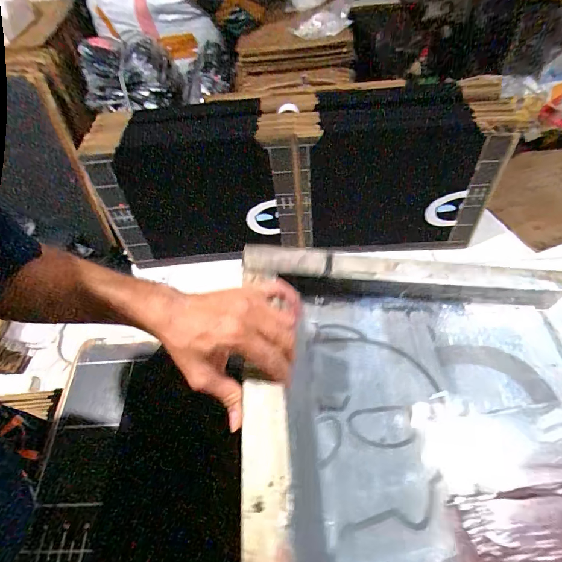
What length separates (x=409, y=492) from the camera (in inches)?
13.59

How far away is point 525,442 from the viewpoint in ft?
1.293

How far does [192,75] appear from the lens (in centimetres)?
142.6

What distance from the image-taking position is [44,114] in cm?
123.9

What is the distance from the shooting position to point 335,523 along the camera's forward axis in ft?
1.048

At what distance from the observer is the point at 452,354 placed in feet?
1.461

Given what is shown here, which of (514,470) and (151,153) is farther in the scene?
(151,153)

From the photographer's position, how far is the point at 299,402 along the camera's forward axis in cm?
37.8

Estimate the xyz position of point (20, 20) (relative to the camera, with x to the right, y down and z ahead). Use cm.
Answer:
(-89.8, -89.8, 123.6)

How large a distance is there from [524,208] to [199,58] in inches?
65.72

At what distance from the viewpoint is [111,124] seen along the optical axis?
1.420 metres

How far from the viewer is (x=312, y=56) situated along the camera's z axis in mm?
1321

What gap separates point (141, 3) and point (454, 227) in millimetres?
1500

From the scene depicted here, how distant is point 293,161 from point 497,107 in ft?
2.201

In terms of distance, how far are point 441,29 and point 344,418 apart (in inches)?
67.76

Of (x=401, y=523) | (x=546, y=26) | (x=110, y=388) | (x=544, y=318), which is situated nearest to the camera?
(x=401, y=523)

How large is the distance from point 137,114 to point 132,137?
92 millimetres

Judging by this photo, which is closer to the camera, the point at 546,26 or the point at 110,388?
the point at 110,388

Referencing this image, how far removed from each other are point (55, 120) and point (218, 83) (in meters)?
0.609

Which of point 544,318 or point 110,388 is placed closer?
point 544,318

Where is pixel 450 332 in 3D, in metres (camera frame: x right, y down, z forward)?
(0.218, 0.067, 0.462)

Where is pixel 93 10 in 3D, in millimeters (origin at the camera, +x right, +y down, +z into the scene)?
(-708, -1022, 1353)

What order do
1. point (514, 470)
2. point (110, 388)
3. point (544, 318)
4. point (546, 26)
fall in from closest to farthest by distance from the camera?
point (514, 470), point (544, 318), point (110, 388), point (546, 26)
